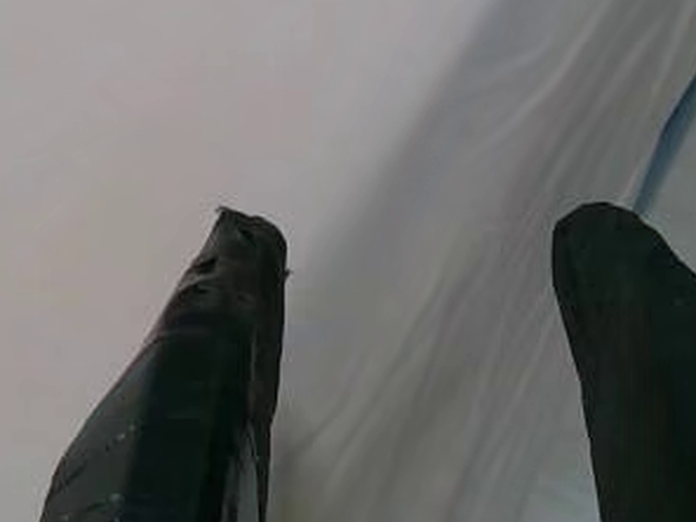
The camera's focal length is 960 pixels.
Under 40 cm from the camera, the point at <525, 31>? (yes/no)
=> yes
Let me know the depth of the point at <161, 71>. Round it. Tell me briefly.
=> I'd say 23 cm.
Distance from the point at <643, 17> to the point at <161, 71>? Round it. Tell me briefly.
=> The distance is about 15 cm.
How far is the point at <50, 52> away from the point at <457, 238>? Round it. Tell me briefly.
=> Straight line: 11 cm.
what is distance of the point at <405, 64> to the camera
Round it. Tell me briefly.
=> The camera is 22 cm from the point at <405, 64>.
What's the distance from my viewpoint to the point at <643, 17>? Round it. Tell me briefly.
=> Its depth is about 29 cm.
